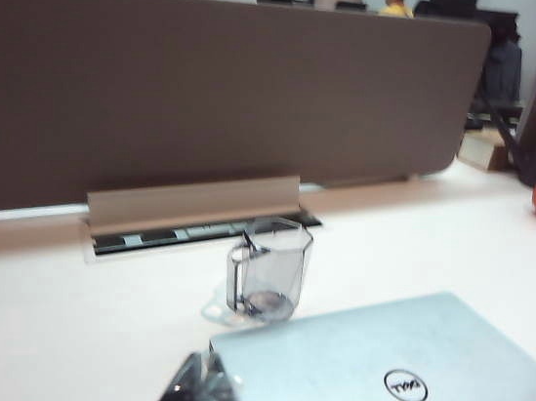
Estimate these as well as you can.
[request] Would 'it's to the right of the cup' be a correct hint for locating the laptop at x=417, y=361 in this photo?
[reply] yes
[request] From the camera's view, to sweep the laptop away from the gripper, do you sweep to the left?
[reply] no
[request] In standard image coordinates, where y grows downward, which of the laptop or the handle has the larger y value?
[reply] the laptop
